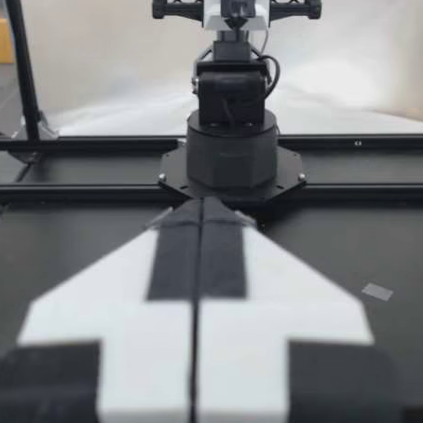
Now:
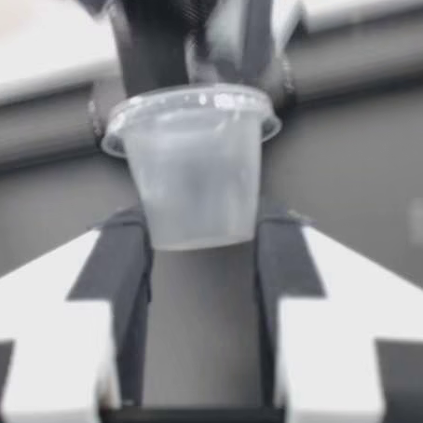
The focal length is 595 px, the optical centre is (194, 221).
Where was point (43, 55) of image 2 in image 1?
[118, 118]
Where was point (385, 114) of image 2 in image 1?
[362, 218]
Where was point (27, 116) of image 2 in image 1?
[106, 167]
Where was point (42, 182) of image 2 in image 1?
[119, 221]
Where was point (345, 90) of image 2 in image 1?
[339, 195]
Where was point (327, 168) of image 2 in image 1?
[317, 249]
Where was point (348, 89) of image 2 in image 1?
[341, 194]
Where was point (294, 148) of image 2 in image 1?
[297, 231]
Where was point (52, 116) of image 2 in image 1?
[125, 171]
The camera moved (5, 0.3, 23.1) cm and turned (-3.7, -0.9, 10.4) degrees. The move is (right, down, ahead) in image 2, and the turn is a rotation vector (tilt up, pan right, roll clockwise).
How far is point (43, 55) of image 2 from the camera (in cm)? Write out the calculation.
In image 1: (118, 118)
Lens distortion: small
Without the rotation = (118, 118) rotated by (3.7, 0.9, -10.4) degrees = (106, 93)
Parallax in x = 106 - 43 = 63 px
Pixels from centre = 106 - 194 = -88 px
Depth = (focal length * move right - pixels from centre * move ahead) / parallax = (595 * 5 - (-88) * 23.1) / 63 = (2975 - (-2032.8)) / 63 = 5007.8 / 63 = 79.5 cm
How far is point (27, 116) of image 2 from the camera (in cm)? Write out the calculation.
In image 1: (106, 167)
Lens distortion: small
Without the rotation = (106, 167) rotated by (3.7, 0.9, -10.4) degrees = (103, 144)
Parallax in x = 103 - 27 = 76 px
Pixels from centre = 103 - 194 = -91 px
Depth = (focal length * move right - pixels from centre * move ahead) / parallax = (595 * 5 - (-91) * 23.1) / 76 = (2975 - (-2102.1)) / 76 = 5077.1 / 76 = 66.8 cm
